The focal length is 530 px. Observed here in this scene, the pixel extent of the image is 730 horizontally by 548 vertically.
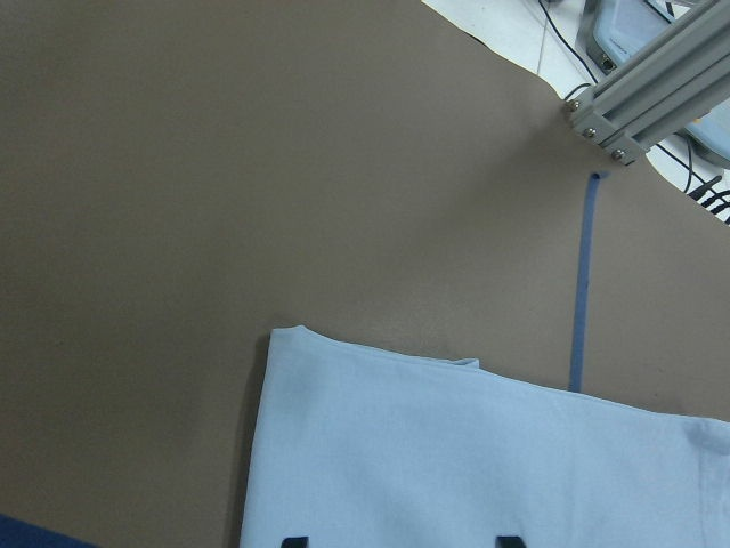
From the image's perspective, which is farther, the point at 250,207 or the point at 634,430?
the point at 634,430

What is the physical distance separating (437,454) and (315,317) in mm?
92

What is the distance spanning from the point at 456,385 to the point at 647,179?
0.974 ft

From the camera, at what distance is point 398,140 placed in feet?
1.11

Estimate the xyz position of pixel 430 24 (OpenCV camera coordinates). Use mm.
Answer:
(49, -190, 400)

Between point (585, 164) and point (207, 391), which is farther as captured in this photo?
point (585, 164)

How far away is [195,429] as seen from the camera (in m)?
0.22

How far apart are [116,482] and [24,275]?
90 millimetres

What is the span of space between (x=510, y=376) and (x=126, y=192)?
0.23 m

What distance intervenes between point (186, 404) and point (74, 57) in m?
0.18

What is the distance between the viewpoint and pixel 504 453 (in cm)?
28.5

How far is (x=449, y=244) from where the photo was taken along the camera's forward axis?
324 millimetres

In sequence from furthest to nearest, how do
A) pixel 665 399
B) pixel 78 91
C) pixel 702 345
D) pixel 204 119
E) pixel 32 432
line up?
pixel 702 345 > pixel 665 399 > pixel 204 119 > pixel 78 91 > pixel 32 432

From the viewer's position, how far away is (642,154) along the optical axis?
430 mm

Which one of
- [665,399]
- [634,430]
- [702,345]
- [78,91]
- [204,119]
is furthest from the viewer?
[702,345]

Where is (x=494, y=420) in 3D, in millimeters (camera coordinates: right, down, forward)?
(70, 78, 290)

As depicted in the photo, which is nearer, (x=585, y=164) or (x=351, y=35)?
(x=351, y=35)

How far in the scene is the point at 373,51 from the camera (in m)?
0.36

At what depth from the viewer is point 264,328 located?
9.81 inches

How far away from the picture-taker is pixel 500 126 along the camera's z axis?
1.287 feet

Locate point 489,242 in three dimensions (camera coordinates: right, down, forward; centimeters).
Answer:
(8.0, -2.2, 34.1)

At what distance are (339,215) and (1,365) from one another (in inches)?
6.67

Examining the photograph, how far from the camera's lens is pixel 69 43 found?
258 mm
